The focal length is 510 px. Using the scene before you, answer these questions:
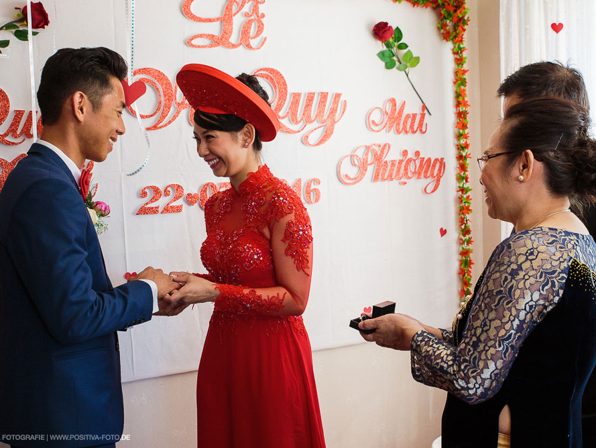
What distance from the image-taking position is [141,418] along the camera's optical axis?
2.49 m

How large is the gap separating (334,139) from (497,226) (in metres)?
1.19

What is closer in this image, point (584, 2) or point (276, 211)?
point (276, 211)

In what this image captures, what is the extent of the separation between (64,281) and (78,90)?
60 cm

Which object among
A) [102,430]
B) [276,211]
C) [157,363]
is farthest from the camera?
[157,363]

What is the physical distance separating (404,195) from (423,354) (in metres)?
1.87

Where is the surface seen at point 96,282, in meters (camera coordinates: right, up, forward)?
(-0.60, -0.18, 1.53)

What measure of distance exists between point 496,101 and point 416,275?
1.18m

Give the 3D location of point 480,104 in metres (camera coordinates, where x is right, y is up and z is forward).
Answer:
(1.17, 0.77, 3.27)

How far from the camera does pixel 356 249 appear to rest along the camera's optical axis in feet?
9.54

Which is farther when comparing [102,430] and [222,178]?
[222,178]

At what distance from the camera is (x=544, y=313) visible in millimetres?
1115

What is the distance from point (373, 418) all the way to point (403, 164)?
1526 mm

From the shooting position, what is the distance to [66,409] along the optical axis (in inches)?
55.8

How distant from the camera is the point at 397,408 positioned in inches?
124

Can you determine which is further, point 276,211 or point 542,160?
point 276,211

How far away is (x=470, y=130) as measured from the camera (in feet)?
10.7

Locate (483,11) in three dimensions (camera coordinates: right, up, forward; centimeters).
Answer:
(116, 133, 318)

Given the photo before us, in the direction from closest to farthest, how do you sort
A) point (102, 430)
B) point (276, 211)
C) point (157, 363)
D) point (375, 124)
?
point (102, 430) < point (276, 211) < point (157, 363) < point (375, 124)

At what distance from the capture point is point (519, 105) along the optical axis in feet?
4.09

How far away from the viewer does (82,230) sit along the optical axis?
141 centimetres

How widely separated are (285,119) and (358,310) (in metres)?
1.15

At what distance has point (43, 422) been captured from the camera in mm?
1410
